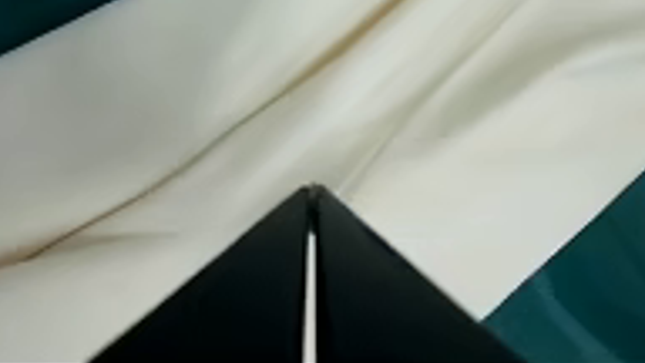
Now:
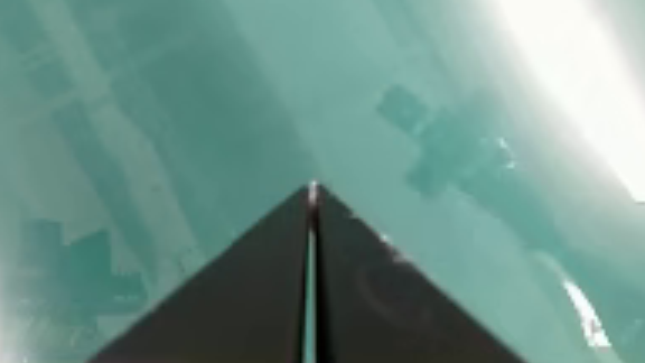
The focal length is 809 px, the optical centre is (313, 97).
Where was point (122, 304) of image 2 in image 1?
out of view
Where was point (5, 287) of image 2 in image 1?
out of view
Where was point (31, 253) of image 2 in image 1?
out of view
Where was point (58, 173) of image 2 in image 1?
out of view
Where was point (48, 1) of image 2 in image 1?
out of view
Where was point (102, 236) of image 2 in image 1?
out of view
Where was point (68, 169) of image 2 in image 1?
out of view
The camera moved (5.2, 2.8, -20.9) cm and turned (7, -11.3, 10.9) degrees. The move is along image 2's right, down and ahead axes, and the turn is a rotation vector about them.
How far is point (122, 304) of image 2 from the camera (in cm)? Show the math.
Match in image 1: out of view, so can't triangulate
Estimated depth ≈ 46.4 cm
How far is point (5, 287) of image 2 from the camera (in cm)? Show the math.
Match in image 1: out of view, so can't triangulate
Estimated depth ≈ 44.8 cm
